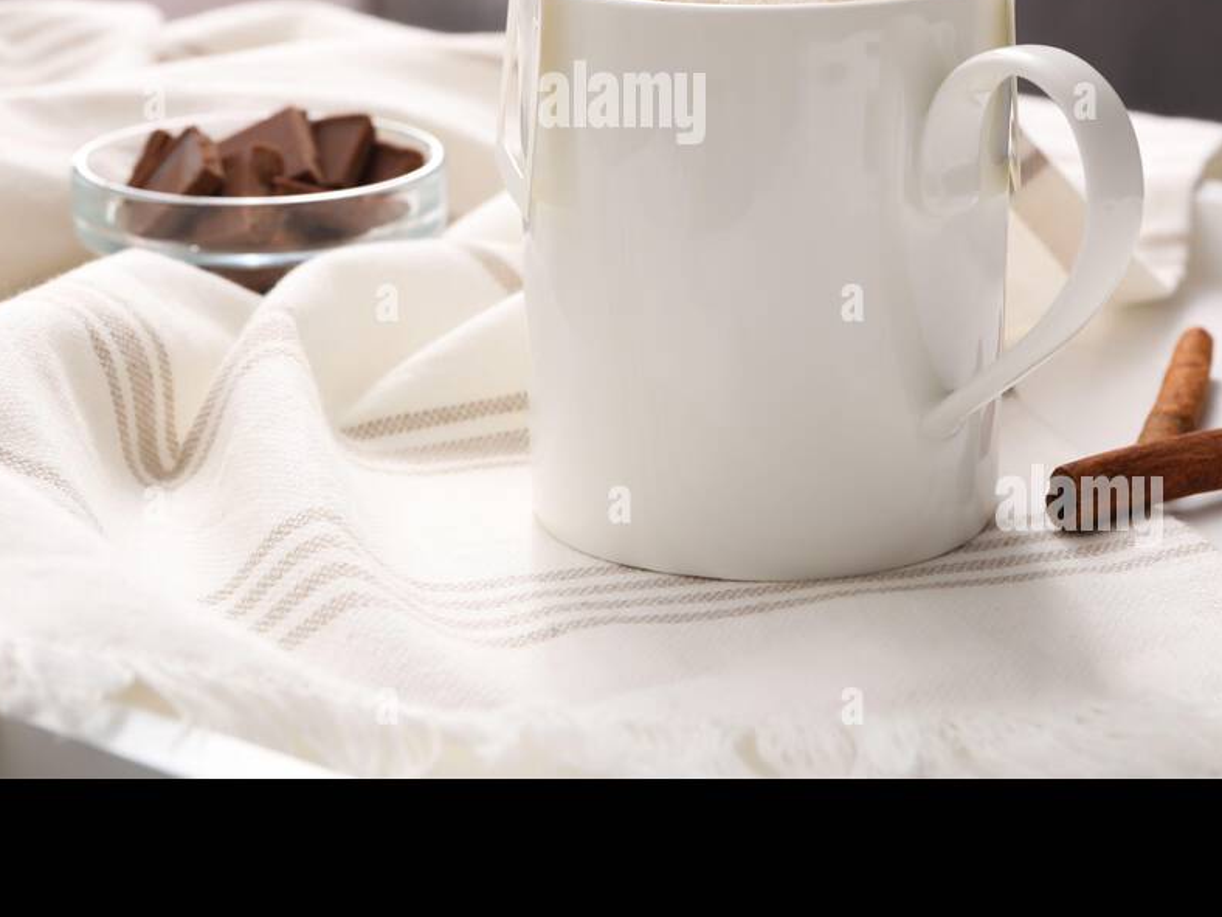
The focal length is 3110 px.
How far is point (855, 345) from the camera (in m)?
0.536
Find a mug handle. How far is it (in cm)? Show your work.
Location: (1098, 199)
Opposite edges: (1033, 368), (1045, 50)
Apparent size = sqrt((1045 - 1033)^2 + (368 - 50)^2) = 318 px
Actual size: about 5.4 cm
Depth = focal length * actual size / apparent size = 3110 * 5.4 / 318 = 52.8 cm
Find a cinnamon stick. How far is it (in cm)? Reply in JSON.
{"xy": [1204, 466], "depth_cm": 58.7}
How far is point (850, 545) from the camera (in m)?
0.544
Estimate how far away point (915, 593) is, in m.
0.540
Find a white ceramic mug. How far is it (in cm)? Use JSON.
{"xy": [783, 256], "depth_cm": 53.0}
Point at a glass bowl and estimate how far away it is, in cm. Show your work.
Location: (247, 221)
Opposite edges: (75, 205), (445, 205)
Apparent size = 445 - 75 = 370 px
Actual size: about 8.1 cm
Depth = focal length * actual size / apparent size = 3110 * 8.1 / 370 = 68.1 cm
